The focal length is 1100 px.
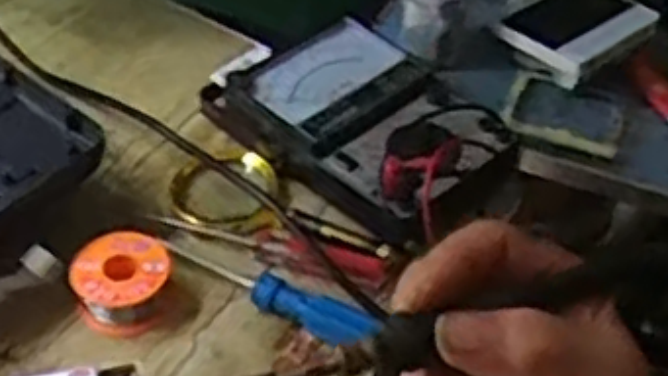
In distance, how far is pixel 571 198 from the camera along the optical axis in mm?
766

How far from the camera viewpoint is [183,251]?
0.662m

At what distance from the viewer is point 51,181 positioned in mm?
635

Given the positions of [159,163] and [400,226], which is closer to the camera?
[400,226]

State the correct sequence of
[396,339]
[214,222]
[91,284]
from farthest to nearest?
[214,222] → [91,284] → [396,339]

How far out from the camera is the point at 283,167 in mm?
714

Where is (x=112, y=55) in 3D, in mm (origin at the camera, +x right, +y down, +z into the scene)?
(-161, -96, 805)

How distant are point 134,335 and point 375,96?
213 mm

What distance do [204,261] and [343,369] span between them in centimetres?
29.9

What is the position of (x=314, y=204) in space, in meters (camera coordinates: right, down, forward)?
(-0.012, 0.011, 0.699)

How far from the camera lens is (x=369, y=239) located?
26.14 inches

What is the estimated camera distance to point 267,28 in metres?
0.911

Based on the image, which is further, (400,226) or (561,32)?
(561,32)

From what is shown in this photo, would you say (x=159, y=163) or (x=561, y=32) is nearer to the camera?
(x=159, y=163)

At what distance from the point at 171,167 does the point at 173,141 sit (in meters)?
0.023

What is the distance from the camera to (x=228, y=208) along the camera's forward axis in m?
0.702

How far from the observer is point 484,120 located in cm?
70.4

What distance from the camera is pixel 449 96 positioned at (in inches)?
28.40

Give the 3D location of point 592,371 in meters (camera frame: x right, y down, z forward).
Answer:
(0.090, 0.063, 0.380)

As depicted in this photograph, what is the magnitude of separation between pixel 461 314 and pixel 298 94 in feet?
1.174

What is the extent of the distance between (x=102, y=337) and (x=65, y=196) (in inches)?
3.33

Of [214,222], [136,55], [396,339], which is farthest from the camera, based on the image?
[136,55]

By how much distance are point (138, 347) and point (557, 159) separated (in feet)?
1.027
